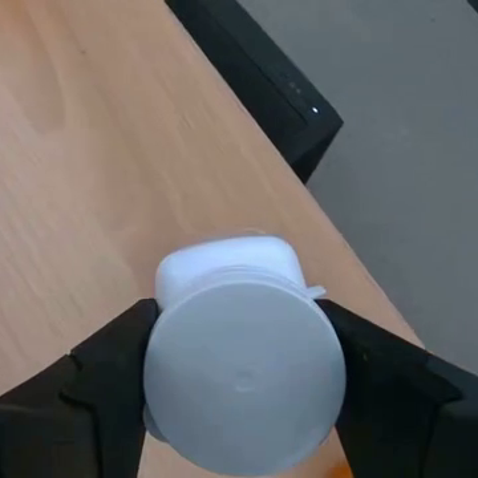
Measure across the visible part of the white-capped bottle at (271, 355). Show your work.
True size ≈ 3.8 cm
Edge pixels: (145, 355), (343, 355)
Size in the image = 343 - 145 = 198 px
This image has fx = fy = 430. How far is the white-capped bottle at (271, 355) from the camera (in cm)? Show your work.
Depth = focal length * true size / size in the image = 430 * 3.8 / 198 = 8.3 cm
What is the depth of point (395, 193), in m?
1.06
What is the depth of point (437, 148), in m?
1.07
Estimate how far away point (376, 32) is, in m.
1.11
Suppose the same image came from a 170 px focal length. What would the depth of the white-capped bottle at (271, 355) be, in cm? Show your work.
Depth = focal length * true size / size in the image = 170 * 3.8 / 198 = 3.3 cm
